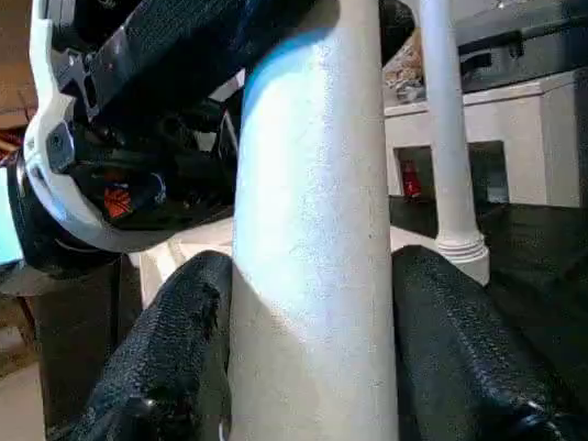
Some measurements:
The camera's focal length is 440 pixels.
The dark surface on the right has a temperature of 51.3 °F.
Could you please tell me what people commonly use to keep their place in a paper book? A bookmark
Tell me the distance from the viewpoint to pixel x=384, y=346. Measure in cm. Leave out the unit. 9.0
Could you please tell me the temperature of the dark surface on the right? 51.3 °F
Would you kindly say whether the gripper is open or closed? Partly open, around an object
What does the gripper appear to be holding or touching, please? It appears to be holding a thick white cylindrical post.
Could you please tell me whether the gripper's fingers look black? Yes, the gripper's fingers look black.
